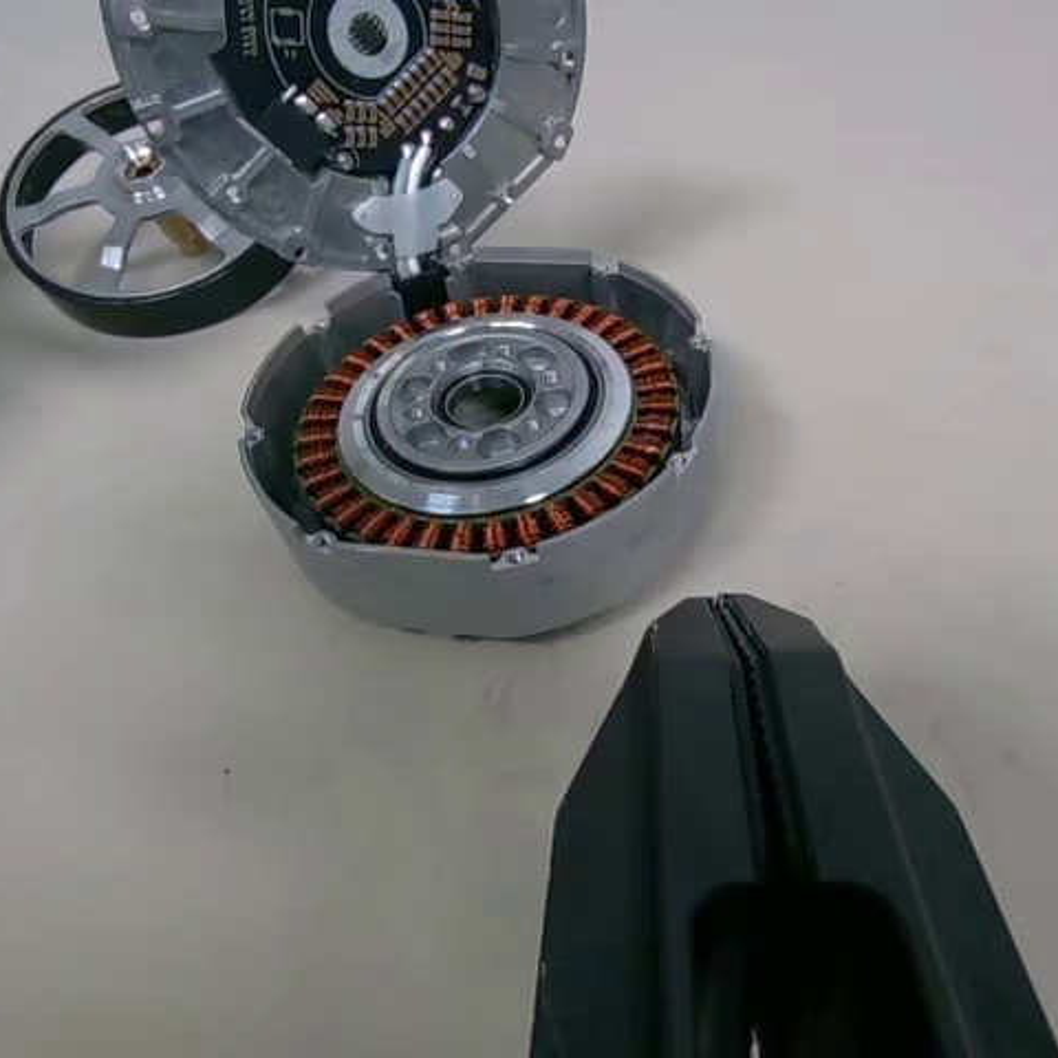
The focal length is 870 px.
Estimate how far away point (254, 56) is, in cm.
16.5
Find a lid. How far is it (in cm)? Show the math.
Position in the image: (362, 133)
Edge pixels: (150, 137), (571, 137)
Span in pixels = 571 - 150 = 421 px
Physical span ~ 8.7 cm
Depth = focal length * physical span / span in pixels = 870 * 8.7 / 421 = 18.0 cm
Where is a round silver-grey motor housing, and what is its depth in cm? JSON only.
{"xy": [547, 585], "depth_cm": 15.3}
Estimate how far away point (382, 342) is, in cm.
19.1
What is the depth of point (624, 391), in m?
0.174
